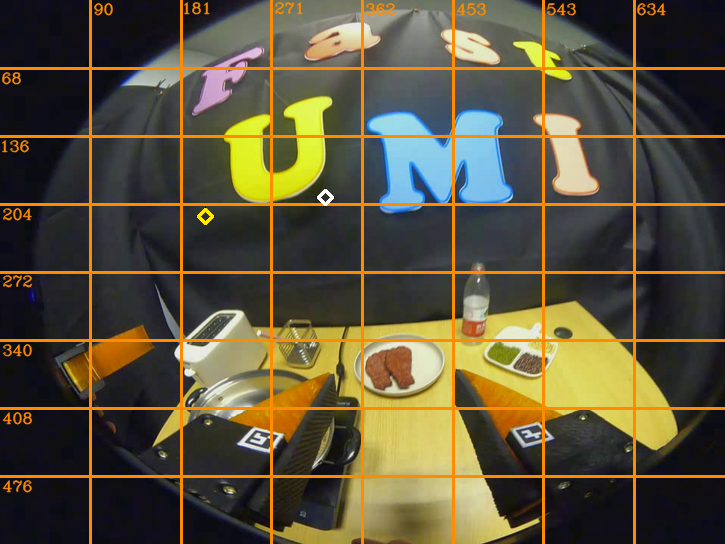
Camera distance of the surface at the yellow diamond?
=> 582 mm
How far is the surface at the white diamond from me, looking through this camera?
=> 582 mm
